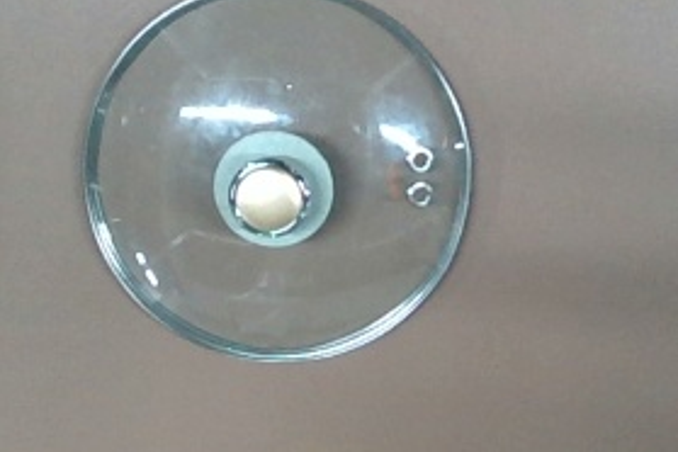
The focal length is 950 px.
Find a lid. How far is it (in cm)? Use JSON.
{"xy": [278, 149], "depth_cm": 54.5}
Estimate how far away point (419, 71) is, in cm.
56.9
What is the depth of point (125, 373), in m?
0.626
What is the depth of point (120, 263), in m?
0.603
